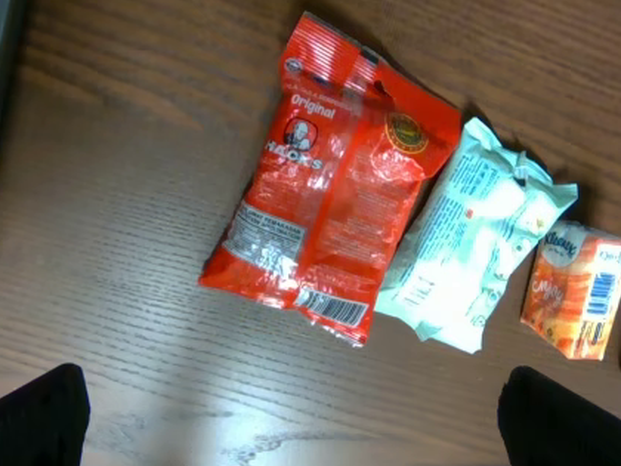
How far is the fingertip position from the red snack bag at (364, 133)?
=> 0.188 metres
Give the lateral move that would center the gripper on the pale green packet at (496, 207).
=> right by 0.122 metres
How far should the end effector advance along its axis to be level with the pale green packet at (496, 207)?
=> 0.188 metres
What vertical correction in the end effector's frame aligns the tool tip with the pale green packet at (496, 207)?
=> down by 0.045 metres
